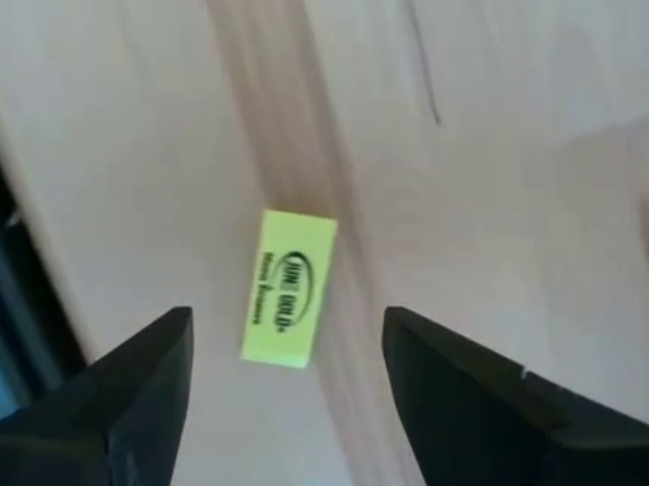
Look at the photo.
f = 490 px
5 centimetres wide hole, the yellow eraser pass or not
(yes/no)
Yes.
